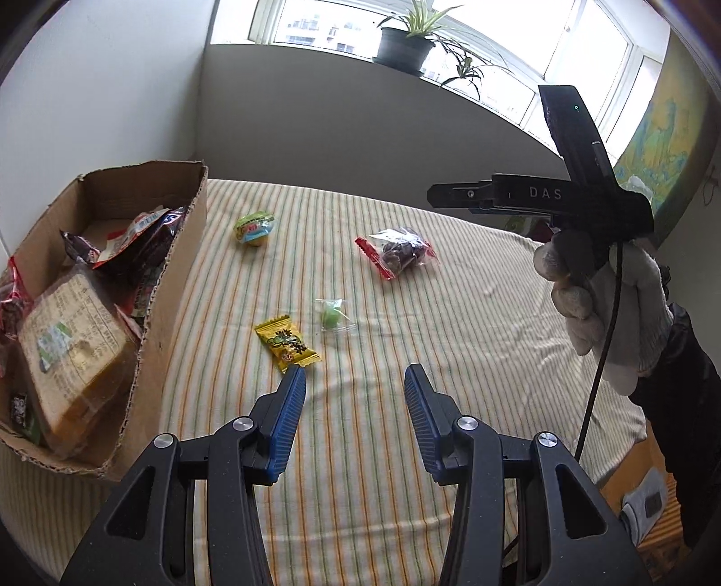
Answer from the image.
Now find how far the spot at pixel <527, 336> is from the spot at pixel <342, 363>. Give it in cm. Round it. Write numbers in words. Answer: twenty-two centimetres
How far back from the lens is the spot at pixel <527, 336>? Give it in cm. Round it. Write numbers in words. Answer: twenty-seven centimetres
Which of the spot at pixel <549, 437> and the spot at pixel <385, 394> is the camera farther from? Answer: the spot at pixel <385, 394>
